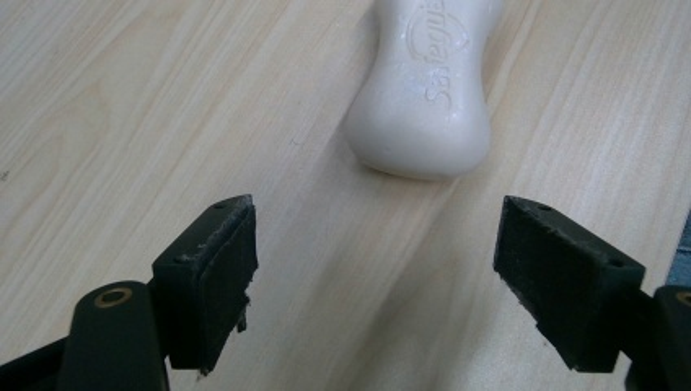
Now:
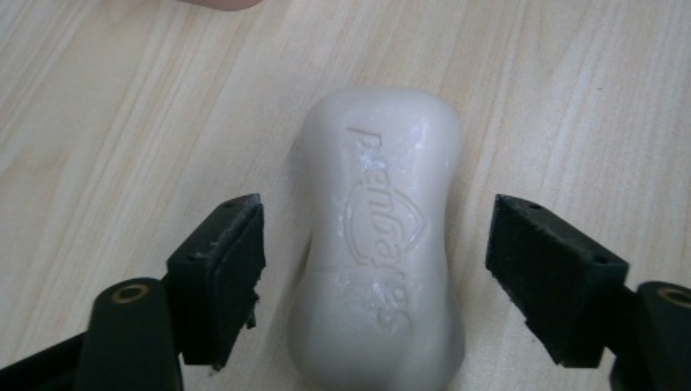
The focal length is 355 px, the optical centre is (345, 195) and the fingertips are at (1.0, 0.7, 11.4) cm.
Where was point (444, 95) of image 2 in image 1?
out of view
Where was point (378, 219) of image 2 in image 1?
[432, 32]
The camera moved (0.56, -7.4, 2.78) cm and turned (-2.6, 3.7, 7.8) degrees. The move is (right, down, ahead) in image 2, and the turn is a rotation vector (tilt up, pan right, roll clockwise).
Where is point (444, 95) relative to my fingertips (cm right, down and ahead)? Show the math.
In image 1: out of view, so can't triangulate
Estimated depth ≈ 13.6 cm
Right of the camera = (x - centre x) × depth / focal length = (444 - 345) × 13.6 / 355 = 3.8 cm
Down from the camera = (y - centre y) × depth / focal length = (95 - 195) × 13.6 / 355 = -3.8 cm
From the fingertips = (right, down, depth) - fingertips = (3.8, -3.8, 13.6) - (1.0, 0.7, 11.4) = (2.8, -4.5, 2.2) cm
Between the fingers? no
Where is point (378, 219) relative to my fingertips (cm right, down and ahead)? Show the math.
In image 1: (432, 32)
Lens distortion: small
With the camera's turn undone = (432, 32) rotated by (2.6, -3.7, -7.8) degrees = (386, 5)
Disparity in y = 5 - 219 = -214 px
Pixels from centre = 5 - 195 = -190 px
Depth = (focal length × move down - pixels from centre × move ahead) / disparity = (355 × (-7.4) - (-190) × 2.78) / (-214) = (-2627 - (-528.2)) / (-214) = -2098.8 / (-214) = 9.8 cm
Right of the camera = (x - centre x) × depth / focal length = (378 - 345) × 9.8 / 355 = 0.9 cm
Down from the camera = (y - centre y) × depth / focal length = (219 - 195) × 9.8 / 355 = 0.7 cm
From the fingertips = (right, down, depth) - fingertips = (0.9, 0.7, 9.8) - (1.0, 0.7, 11.4) = (-0.1, 0.0, -1.6) cm
Between the fingers? yes
